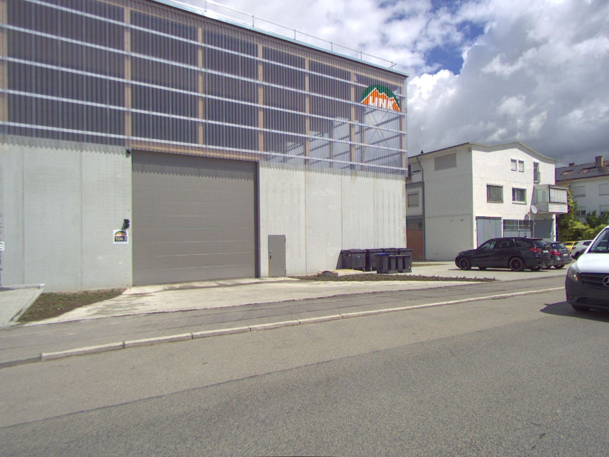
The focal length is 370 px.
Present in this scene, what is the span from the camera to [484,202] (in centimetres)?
3306

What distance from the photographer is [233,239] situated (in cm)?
1954

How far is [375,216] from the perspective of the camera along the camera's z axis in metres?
24.4

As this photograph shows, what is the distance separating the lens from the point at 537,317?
6959 mm

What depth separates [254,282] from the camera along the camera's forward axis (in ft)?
55.5

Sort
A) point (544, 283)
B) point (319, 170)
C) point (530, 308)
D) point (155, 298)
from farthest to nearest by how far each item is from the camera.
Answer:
point (319, 170) → point (544, 283) → point (155, 298) → point (530, 308)

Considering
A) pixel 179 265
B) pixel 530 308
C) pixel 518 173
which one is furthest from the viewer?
pixel 518 173

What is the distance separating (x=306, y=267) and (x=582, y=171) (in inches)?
2057

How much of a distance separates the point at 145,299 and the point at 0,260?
798 cm

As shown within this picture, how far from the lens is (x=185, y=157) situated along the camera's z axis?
18265 mm

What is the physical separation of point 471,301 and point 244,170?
45.6 ft

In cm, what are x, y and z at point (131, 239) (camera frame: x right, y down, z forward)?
(-789, 48, 1692)

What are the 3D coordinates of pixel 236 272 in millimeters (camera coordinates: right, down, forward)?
(-3567, 2221, 19571)

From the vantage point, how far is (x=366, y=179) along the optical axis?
24.1 m

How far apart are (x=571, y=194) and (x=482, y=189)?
31.9 meters

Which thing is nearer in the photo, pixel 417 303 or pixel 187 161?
pixel 417 303

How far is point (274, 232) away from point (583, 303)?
47.3ft

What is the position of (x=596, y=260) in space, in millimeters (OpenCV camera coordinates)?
(6046, 639, 7859)

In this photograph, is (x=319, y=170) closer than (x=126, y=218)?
No

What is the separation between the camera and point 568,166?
2289 inches

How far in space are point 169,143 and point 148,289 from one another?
21.9 ft

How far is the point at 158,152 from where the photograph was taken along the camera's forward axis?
694 inches
